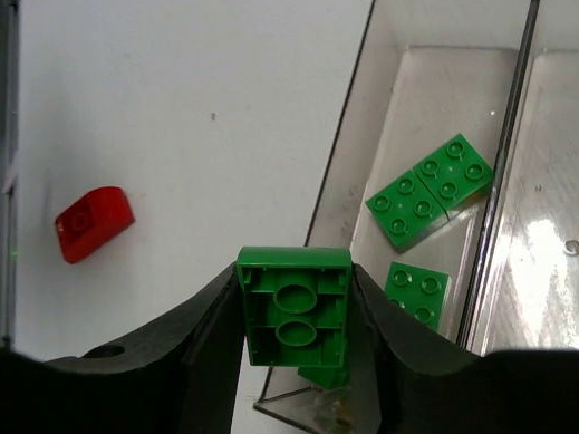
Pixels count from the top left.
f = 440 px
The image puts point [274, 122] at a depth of 30.8 centimetres.
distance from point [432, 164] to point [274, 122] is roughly 12.2 centimetres
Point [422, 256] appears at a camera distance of 24.2 centimetres.
